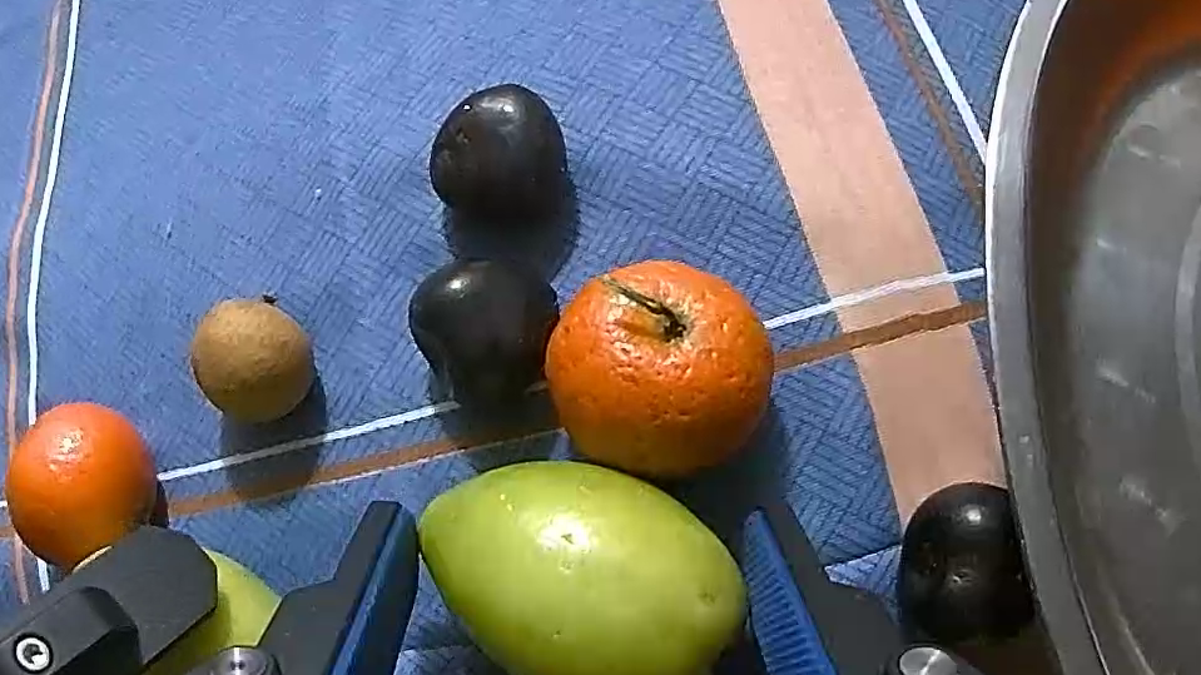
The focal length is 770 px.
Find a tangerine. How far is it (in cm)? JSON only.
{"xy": [655, 352], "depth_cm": 11.7}
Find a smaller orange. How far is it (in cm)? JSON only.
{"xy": [78, 471], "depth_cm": 12.8}
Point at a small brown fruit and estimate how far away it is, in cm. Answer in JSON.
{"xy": [252, 358], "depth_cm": 13.6}
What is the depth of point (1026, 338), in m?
0.103
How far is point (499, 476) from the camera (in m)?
0.119
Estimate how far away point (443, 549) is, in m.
0.116
